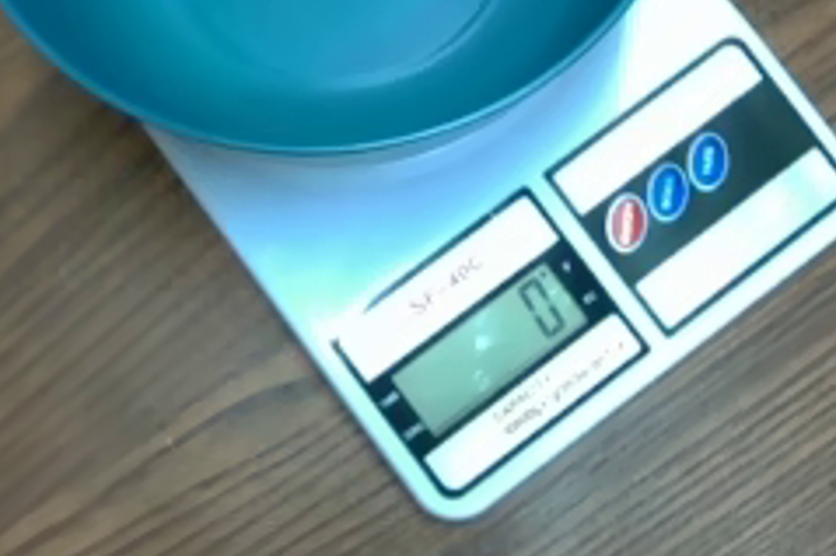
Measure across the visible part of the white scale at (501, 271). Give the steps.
Physical span ≈ 15.1 cm
Edges: (302, 335), (736, 10)
Span in pixels = √((736 - 302)² + (335 - 10)²) = 542 px
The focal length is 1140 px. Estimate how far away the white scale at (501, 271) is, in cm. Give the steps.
Depth = focal length · physical span / span in pixels = 1140 · 15.1 / 542 = 31.8 cm
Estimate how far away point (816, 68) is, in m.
0.337
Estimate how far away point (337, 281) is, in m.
0.306
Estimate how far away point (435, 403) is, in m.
0.303
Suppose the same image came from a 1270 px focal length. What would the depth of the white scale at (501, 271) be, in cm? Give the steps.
Depth = focal length · physical span / span in pixels = 1270 · 15.1 / 542 = 35.4 cm
